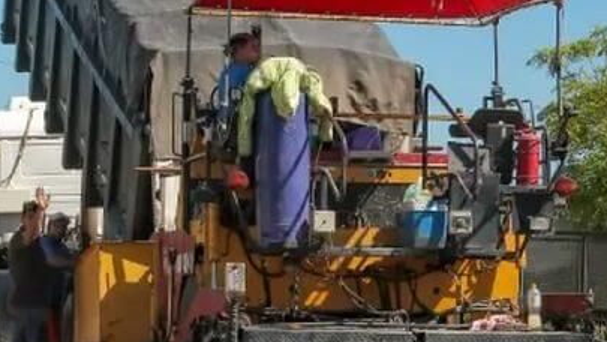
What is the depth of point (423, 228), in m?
11.23
